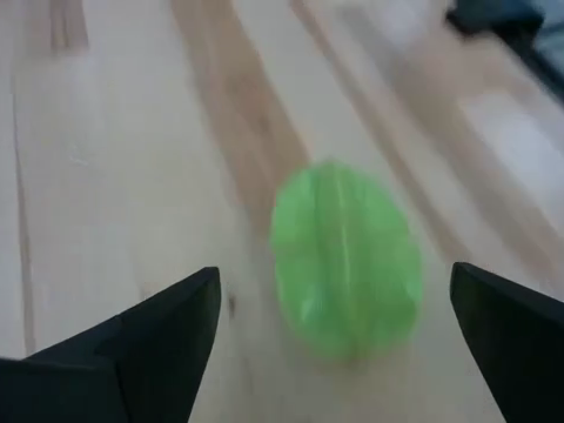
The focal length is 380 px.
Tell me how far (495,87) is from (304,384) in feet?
0.603

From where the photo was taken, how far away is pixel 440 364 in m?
0.136

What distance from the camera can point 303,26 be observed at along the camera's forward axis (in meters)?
0.233

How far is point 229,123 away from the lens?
0.644ft

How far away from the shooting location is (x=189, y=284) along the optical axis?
9.3 cm

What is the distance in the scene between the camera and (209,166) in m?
0.183

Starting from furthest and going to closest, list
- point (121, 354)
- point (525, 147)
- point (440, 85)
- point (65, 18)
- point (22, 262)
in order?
1. point (65, 18)
2. point (440, 85)
3. point (525, 147)
4. point (22, 262)
5. point (121, 354)

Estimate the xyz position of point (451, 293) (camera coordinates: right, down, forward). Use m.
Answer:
(0.048, 0.023, 0.105)

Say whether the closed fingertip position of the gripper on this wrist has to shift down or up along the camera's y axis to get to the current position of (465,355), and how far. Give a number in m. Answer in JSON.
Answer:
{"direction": "down", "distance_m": 0.033}

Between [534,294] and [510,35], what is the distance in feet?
0.689

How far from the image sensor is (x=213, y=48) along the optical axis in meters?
0.225

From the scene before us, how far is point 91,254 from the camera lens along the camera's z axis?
0.163 m

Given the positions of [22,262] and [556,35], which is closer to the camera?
[22,262]

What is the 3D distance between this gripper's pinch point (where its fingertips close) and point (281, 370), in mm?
49

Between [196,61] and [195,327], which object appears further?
[196,61]

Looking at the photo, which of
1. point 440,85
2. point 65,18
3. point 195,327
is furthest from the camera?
point 65,18

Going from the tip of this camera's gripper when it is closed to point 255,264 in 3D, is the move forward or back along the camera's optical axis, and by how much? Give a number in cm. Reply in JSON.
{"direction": "forward", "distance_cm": 4.9}

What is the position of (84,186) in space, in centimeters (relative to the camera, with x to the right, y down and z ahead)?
(-9.1, -1.2, 18.0)

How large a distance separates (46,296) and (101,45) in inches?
6.01

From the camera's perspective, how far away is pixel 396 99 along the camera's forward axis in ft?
0.662

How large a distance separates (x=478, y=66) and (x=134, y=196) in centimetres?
19.9

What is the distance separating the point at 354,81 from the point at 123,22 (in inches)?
5.83

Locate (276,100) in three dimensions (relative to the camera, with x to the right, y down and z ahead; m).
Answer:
(-0.003, -0.059, 0.203)

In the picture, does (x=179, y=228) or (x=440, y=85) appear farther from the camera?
(x=440, y=85)

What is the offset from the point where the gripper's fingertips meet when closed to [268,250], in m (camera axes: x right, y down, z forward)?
(-0.020, -0.004, 0.052)

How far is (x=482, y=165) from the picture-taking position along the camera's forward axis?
0.587ft

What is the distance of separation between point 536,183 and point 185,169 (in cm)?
16.6
